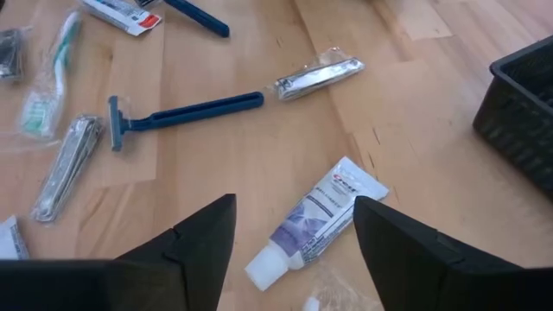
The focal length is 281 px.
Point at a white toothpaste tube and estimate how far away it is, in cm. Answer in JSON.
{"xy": [316, 219], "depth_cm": 15.5}
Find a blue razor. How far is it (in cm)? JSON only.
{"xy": [181, 112], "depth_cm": 21.1}
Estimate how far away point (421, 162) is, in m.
0.19
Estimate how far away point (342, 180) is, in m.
0.18
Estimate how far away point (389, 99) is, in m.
0.22
